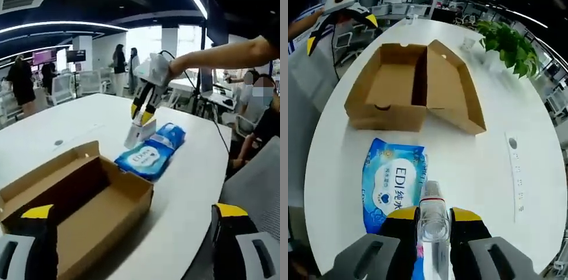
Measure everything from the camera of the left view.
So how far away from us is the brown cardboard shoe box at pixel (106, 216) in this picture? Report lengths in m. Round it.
Approx. 0.28 metres
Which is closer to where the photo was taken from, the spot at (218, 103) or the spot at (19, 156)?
The spot at (19, 156)
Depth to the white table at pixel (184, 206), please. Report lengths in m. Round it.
Approx. 0.31 metres
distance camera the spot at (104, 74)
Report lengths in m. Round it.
Approx. 3.75 metres
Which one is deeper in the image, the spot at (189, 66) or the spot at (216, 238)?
The spot at (189, 66)
